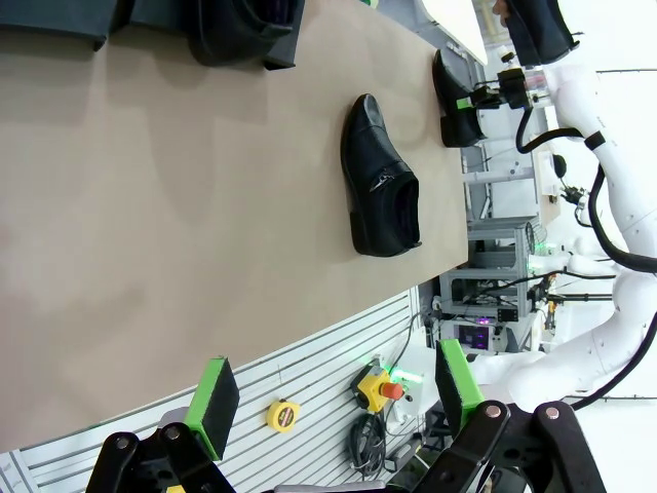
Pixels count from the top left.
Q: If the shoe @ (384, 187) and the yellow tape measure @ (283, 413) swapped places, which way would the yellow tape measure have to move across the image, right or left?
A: right
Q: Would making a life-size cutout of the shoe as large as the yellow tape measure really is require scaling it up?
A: no
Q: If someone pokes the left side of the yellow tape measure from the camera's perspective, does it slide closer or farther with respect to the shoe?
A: closer
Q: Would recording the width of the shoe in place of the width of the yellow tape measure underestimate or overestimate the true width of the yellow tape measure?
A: overestimate
